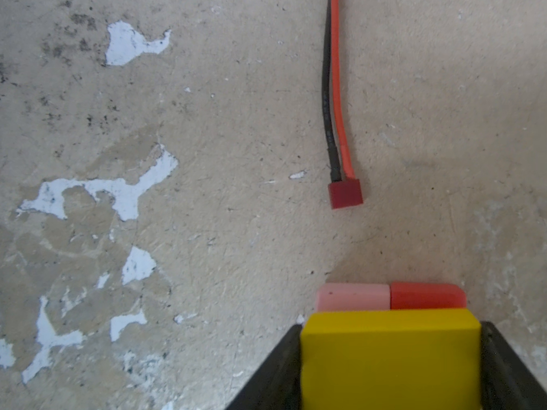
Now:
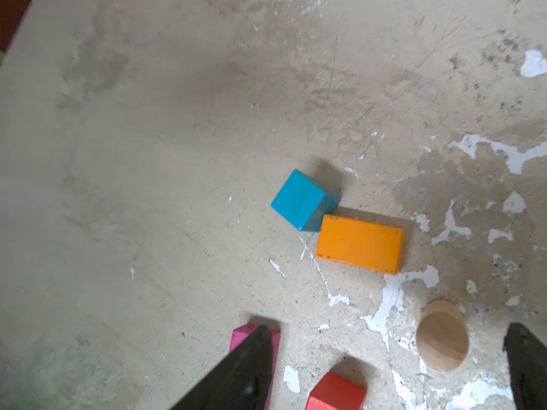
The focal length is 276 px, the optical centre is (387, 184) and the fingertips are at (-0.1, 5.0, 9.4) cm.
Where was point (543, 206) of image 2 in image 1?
[179, 253]
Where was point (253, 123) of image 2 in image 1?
out of view
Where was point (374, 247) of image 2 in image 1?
out of view
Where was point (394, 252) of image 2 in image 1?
out of view
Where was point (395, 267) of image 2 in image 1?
out of view
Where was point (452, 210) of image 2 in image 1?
[47, 313]
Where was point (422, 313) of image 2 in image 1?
out of view
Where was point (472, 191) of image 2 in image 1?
[71, 270]
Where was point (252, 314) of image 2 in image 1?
out of view
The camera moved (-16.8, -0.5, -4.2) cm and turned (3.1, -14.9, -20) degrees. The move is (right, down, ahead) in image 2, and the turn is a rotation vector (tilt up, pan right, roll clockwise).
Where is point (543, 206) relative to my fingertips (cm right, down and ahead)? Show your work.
In image 1: (179, 253)
Lens distortion: small
Corrected for the turn = (179, 253) rotated by (-3.1, 14.9, 20) degrees = (262, 204)
Parallax in x = 262 - 543 = -281 px
Pixels from centre = 262 - 387 = -125 px
Depth = (focal length * move right - pixels from centre * move ahead) / parallax = (276 * (-16.8) - (-125) * (-4.2)) / (-281) = (-4636.8 - 525) / (-281) = -5161.8 / (-281) = 18.4 cm
Right of the camera: about 10.5 cm
Down from the camera: about 1.3 cm
Offset = (right, down, depth) - fingertips = (10.5, 1.3, 18.4) - (-0.1, 5.0, 9.4) = (10.6, -3.7, 9.0) cm
Between the fingers? no
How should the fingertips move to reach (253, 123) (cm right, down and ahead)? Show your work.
In image 1: out of view, so can't triangulate
Estimated depth: about 23.7 cm
Right of the camera: about -11.5 cm
Down from the camera: about -4.9 cm
Offset = (right, down, depth) - fingertips = (-11.5, -4.9, 23.7) - (-0.1, 5.0, 9.4) = (-11.4, -9.9, 14.3) cm
Between the fingers? no
